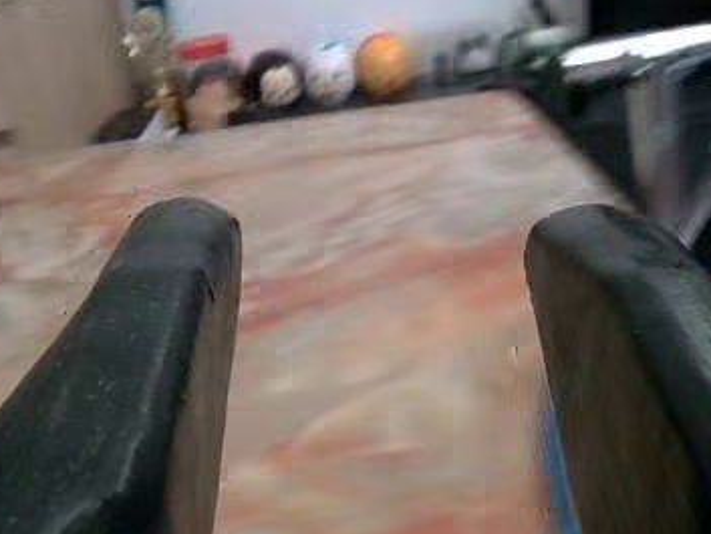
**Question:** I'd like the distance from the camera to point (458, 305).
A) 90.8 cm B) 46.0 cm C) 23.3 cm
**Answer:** B

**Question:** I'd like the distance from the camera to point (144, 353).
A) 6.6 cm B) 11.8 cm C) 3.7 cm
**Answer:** A

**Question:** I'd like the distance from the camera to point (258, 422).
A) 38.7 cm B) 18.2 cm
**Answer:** A

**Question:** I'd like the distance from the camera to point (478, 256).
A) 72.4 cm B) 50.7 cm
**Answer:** B

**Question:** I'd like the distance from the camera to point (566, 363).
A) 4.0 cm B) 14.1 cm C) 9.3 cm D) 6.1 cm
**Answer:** C

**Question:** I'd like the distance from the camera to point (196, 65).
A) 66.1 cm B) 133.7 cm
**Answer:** B

